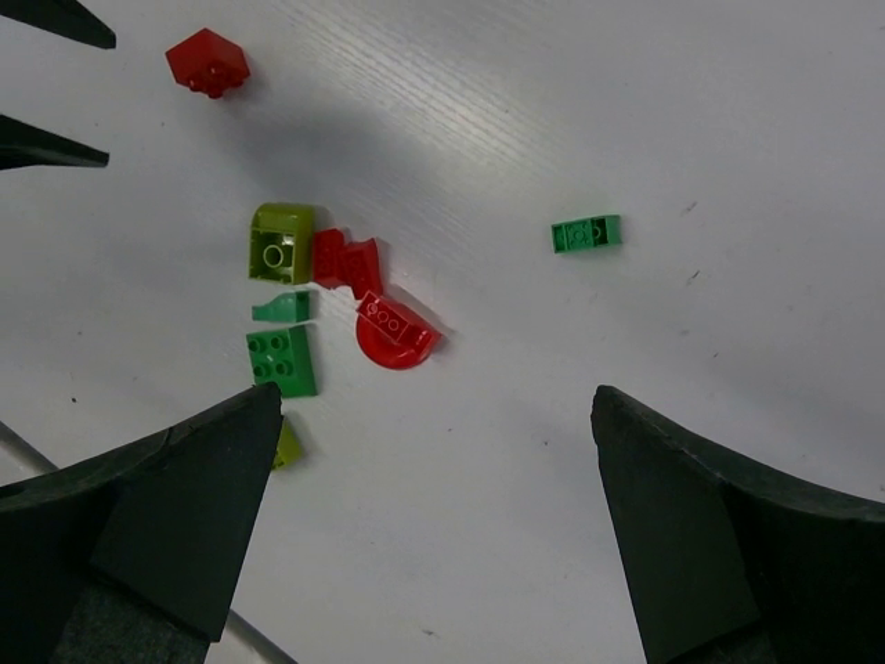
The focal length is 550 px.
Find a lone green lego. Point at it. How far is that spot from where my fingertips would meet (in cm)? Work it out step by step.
Where the fingertips would meet: at (434, 396), depth ~ 14.9 cm
Lone green lego: at (585, 233), depth ~ 28.2 cm
Ahead = object depth - fingertip depth = 28.2 - 14.9 = 13.3 cm
Right of the fingertips ~ 7.4 cm
Down from the fingertips ~ -6.8 cm
Distance = sqrt(ahead**2 + right**2 + down**2) = sqrt(13.3**2 + 7.4**2 + (-6.8)**2) = 16.7 cm
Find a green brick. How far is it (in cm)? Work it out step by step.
Position in the image: (282, 360)
Edges: (254, 369), (311, 359)
Size in pixels = sqrt((311 - 254)**2 + (369 - 359)**2) = 58 px
Physical size ~ 3.6 cm
Distance = focal length * physical size / size in pixels = 550 * 3.6 / 58 = 34.1 cm
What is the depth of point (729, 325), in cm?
28.4
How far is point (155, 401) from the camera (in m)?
0.39
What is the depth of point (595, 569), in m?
0.32
